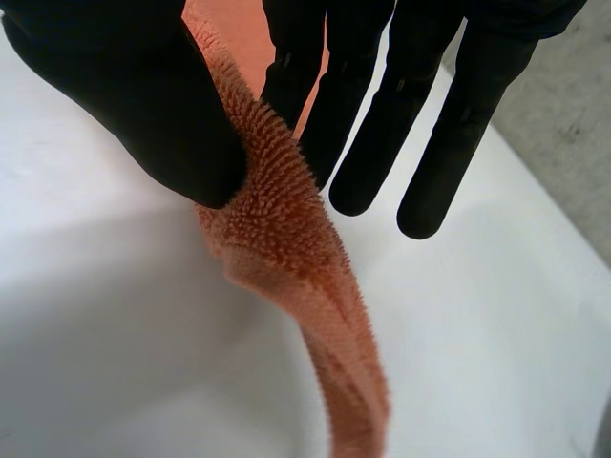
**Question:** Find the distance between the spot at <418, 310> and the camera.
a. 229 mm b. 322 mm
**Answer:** a.

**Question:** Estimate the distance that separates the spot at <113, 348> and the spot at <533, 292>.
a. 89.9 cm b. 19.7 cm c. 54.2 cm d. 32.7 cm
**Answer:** d.

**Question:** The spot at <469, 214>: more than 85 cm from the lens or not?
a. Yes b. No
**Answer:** b.

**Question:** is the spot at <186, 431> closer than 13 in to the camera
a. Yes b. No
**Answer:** a.

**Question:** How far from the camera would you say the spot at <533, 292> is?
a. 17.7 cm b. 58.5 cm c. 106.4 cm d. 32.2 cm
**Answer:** d.

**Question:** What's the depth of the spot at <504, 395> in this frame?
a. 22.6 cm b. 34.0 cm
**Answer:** a.

